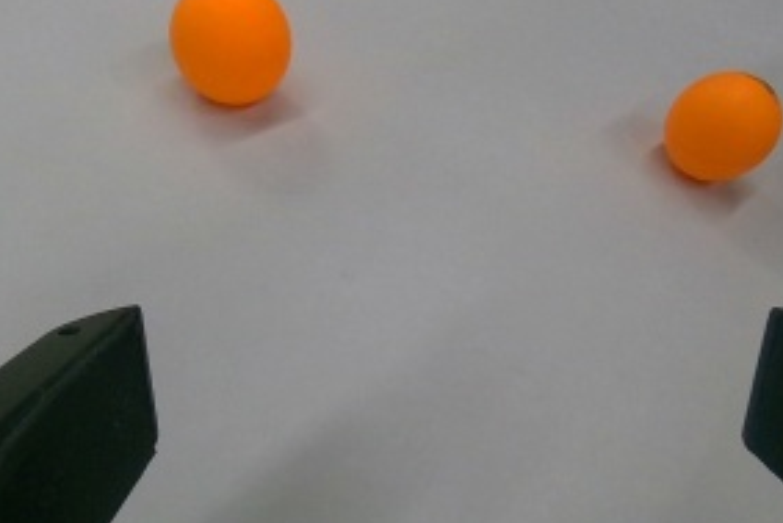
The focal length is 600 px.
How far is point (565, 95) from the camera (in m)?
0.259
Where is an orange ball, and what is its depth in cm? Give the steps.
Position in the image: (228, 26)
Edge pixels: (172, 45), (289, 45)
Apparent span = 289 - 172 = 117 px
Actual span ≈ 3.7 cm
Depth = focal length × actual span / apparent span = 600 × 3.7 / 117 = 19.0 cm
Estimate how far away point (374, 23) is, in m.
0.262
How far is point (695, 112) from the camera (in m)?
0.221
